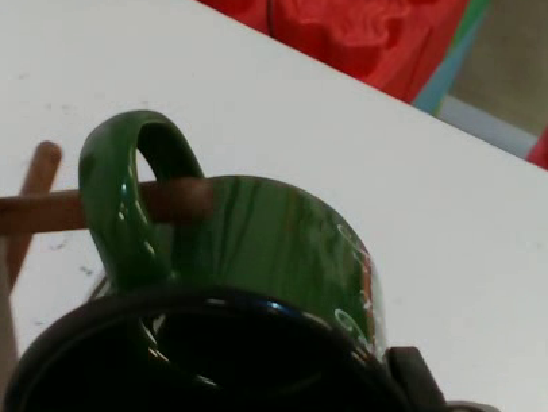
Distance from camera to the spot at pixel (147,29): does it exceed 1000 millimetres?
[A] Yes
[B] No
B
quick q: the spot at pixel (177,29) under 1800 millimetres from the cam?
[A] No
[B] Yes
B
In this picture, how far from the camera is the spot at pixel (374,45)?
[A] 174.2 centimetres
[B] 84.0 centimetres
B
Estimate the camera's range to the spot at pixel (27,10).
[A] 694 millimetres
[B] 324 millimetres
A
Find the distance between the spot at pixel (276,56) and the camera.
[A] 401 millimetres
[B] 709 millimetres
B
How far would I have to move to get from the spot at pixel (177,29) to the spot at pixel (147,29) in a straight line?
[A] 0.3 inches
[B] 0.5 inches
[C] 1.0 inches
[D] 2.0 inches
C
